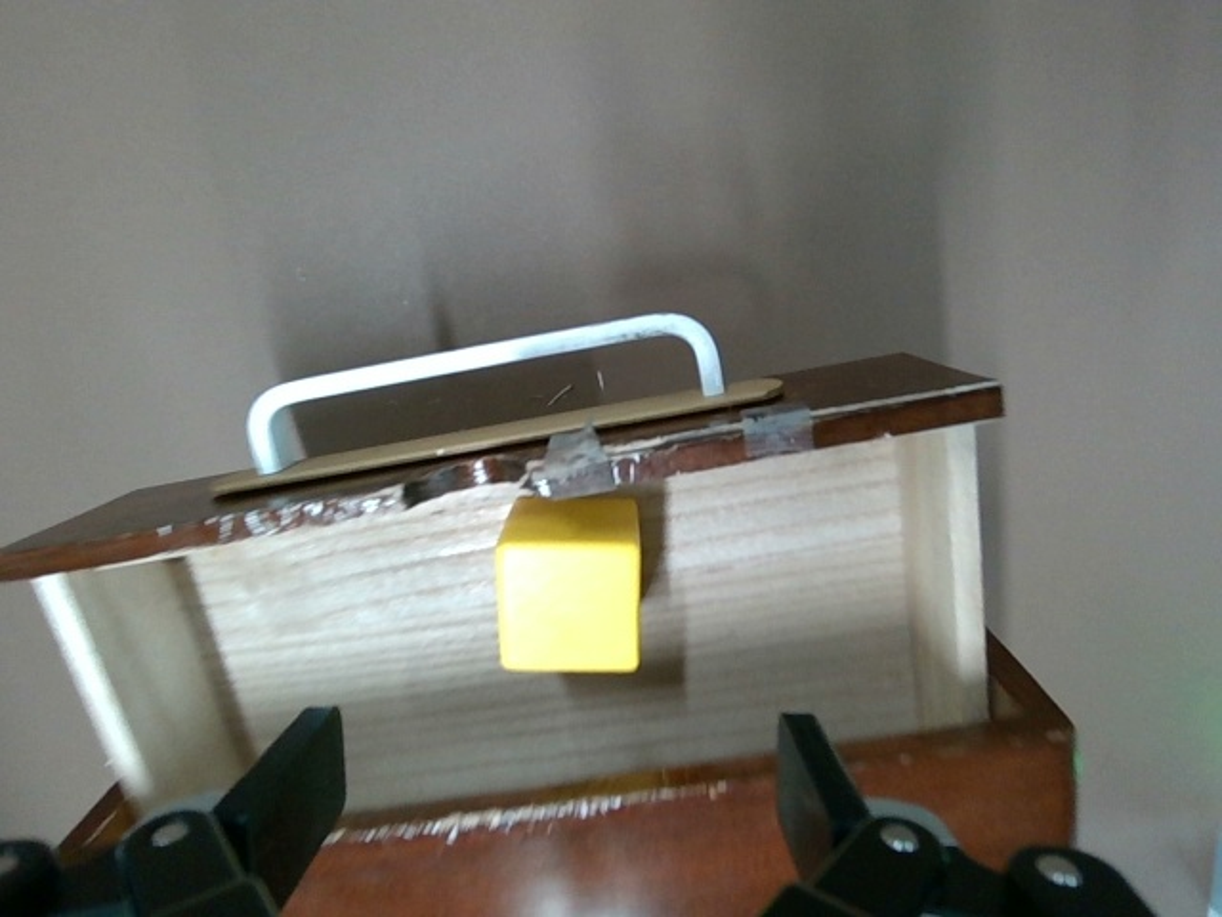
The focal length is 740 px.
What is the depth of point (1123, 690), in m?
0.453
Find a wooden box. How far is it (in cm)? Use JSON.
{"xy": [812, 526], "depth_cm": 29.4}
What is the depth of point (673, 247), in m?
0.380
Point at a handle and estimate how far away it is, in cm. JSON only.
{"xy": [270, 438], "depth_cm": 25.6}
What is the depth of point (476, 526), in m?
0.296
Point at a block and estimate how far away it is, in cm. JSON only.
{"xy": [566, 553], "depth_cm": 24.5}
